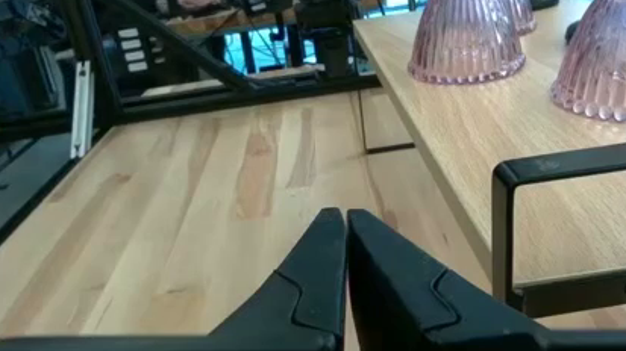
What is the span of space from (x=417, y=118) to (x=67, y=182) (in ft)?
1.653

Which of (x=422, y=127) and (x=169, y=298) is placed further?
(x=169, y=298)

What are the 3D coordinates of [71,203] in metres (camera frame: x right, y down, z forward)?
(-0.269, 0.031, 0.547)

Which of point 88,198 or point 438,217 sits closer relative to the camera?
point 438,217

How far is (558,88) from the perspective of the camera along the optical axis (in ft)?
0.774

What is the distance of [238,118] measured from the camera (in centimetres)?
71.4

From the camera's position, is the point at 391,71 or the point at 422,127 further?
the point at 391,71

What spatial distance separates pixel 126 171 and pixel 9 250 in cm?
16.4

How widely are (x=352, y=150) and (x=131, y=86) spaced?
1.522ft

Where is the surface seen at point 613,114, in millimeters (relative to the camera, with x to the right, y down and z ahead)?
(128, -26, 210)

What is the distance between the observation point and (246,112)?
2.418 ft

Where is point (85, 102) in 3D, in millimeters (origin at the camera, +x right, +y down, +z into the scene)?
(-327, -106, 699)

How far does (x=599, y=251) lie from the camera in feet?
0.457

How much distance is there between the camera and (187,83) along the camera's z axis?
2.754ft

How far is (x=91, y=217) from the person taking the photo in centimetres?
51.1

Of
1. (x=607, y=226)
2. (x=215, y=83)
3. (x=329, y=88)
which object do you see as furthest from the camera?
(x=215, y=83)

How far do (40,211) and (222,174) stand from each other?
203 mm

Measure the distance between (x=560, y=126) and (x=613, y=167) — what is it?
102 millimetres

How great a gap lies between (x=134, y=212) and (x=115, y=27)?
353mm

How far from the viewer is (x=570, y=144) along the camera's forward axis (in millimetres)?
196

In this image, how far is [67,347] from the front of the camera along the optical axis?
0.035 m

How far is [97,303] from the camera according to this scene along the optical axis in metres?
0.382

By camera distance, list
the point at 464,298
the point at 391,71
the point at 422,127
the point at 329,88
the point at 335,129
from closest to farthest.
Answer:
the point at 464,298 < the point at 422,127 < the point at 391,71 < the point at 335,129 < the point at 329,88
